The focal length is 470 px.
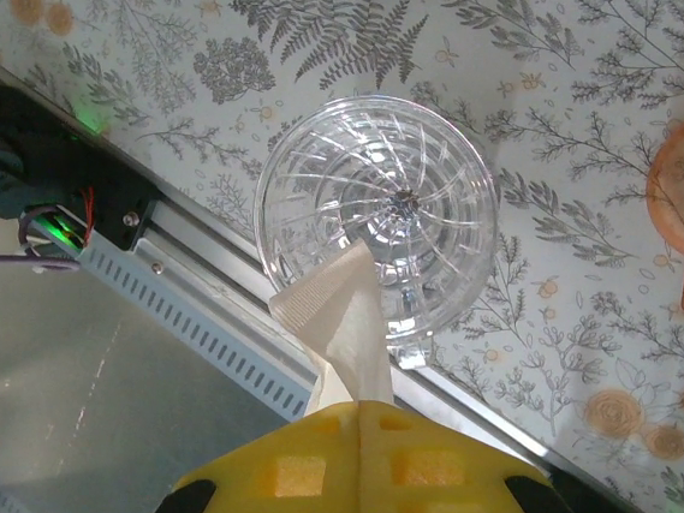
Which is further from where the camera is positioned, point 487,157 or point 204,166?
point 204,166

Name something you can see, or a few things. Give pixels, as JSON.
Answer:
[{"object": "clear ribbed glass dripper", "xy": [379, 210]}, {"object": "white paper coffee filter", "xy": [348, 310]}]

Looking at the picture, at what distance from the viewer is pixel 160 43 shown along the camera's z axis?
397mm

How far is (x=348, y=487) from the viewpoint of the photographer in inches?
2.43

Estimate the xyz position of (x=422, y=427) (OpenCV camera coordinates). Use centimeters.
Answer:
(1.3, 2.8, 7.8)

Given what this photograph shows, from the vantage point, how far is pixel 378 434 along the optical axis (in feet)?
0.249

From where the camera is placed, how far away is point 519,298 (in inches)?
13.81

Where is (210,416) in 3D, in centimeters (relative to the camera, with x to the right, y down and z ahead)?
(-12.9, 15.7, 46.8)

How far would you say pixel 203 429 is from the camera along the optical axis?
0.474 meters

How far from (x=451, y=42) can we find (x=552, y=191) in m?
0.128

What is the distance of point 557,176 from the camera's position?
1.063ft

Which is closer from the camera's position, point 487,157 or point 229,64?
point 487,157

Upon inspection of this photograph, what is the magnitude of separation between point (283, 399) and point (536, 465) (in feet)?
0.731

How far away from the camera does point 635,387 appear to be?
338mm

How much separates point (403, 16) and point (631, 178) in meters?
0.195

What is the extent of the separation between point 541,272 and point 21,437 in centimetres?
60.8

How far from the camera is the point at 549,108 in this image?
0.316 metres

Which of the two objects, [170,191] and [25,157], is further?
[170,191]
